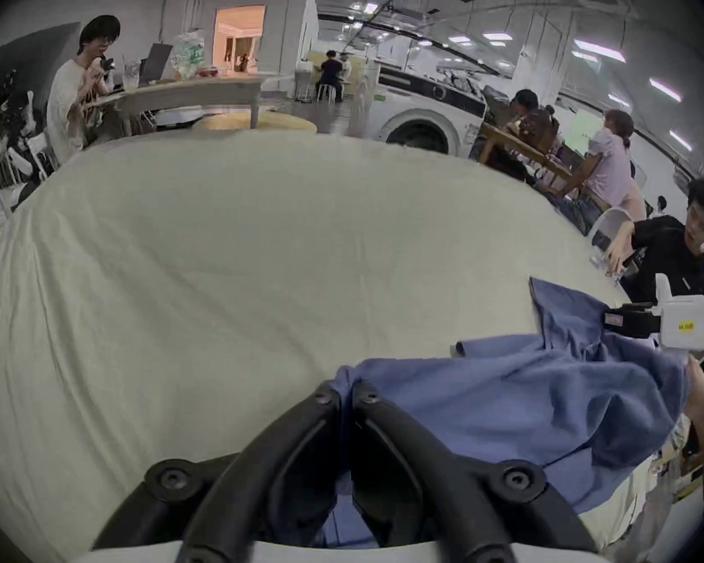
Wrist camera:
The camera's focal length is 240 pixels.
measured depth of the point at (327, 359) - 195 millimeters
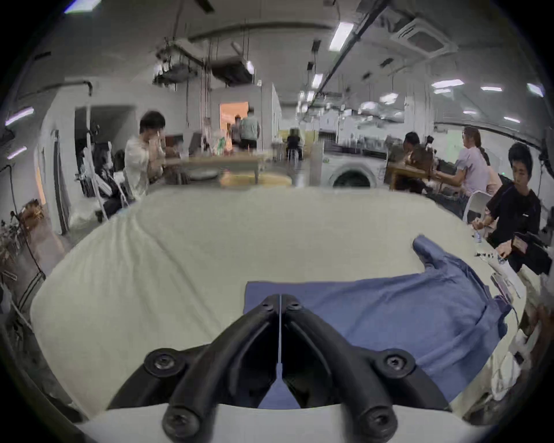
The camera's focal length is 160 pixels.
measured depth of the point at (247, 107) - 5132 millimeters
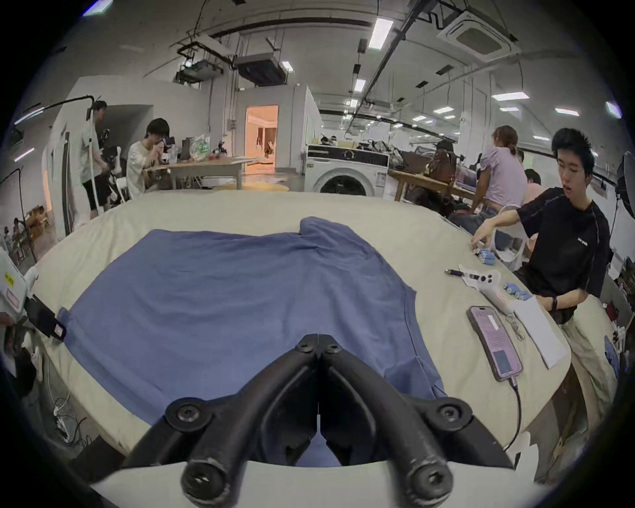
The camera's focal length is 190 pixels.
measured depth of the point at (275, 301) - 278 millimeters
